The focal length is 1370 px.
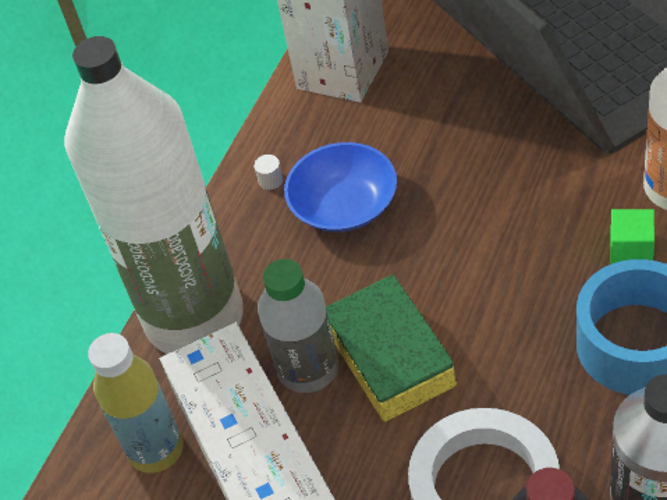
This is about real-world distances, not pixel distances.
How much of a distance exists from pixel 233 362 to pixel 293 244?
0.181 meters

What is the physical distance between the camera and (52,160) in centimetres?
263.0

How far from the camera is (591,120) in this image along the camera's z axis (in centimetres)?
116.1

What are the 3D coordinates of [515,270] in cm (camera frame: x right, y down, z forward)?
(15.3, 1.8, 115.4)

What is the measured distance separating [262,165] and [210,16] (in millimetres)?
1647

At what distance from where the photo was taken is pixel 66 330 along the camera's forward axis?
2.374 meters

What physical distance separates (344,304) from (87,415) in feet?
0.760

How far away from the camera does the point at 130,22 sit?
9.325 feet

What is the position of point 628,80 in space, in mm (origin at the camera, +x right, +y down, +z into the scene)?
(266, -153, 1250)

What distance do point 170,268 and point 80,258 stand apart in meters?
1.459

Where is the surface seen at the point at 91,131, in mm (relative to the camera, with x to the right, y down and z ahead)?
(-169, -83, 953)

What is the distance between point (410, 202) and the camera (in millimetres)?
1214

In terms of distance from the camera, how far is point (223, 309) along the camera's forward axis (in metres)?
1.123

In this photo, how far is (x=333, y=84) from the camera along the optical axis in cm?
129.1

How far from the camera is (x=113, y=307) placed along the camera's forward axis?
239.2 cm

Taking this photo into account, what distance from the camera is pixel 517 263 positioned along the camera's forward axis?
1.158 meters
